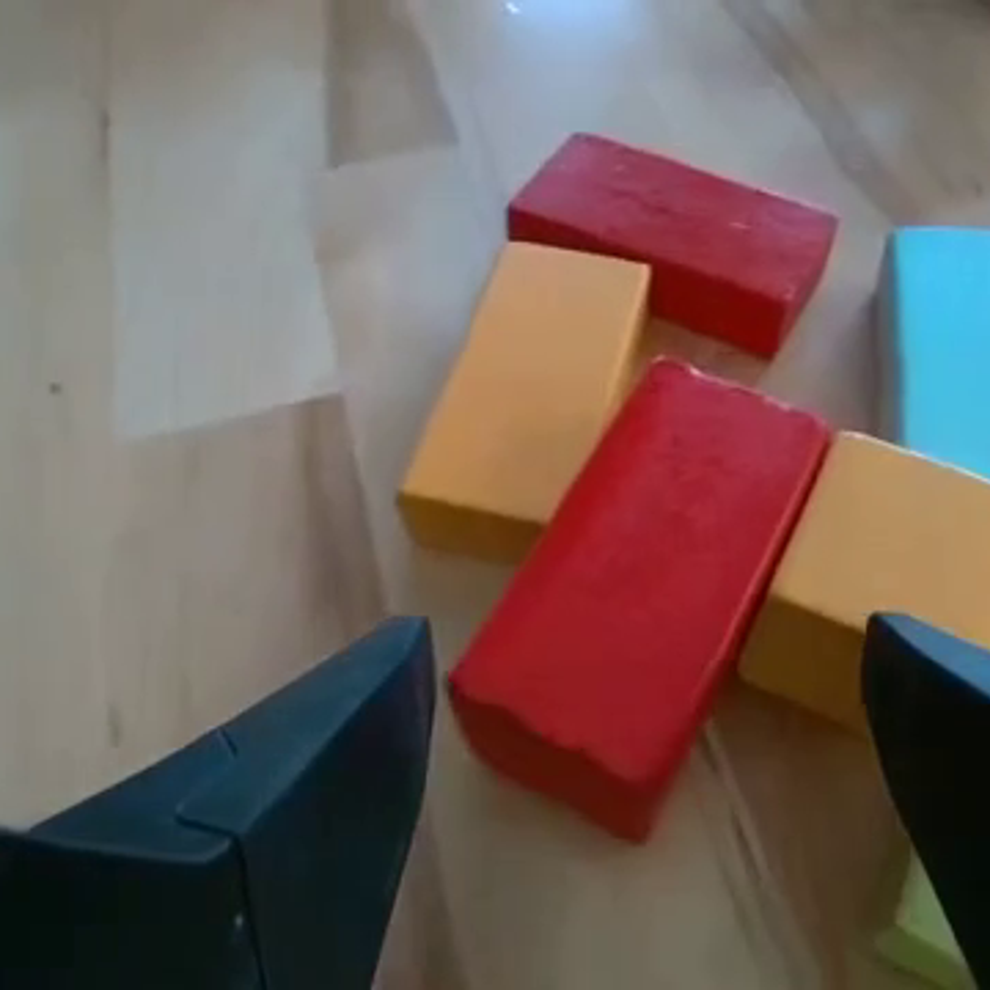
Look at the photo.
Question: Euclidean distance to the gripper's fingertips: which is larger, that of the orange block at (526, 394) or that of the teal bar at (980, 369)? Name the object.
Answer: the teal bar

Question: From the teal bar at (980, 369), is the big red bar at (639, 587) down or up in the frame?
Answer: down

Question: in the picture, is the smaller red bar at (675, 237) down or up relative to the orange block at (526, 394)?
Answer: up

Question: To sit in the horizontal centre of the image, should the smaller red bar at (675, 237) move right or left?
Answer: left

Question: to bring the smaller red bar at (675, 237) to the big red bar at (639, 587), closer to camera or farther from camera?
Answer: closer

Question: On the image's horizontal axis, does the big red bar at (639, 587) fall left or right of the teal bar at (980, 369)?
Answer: left

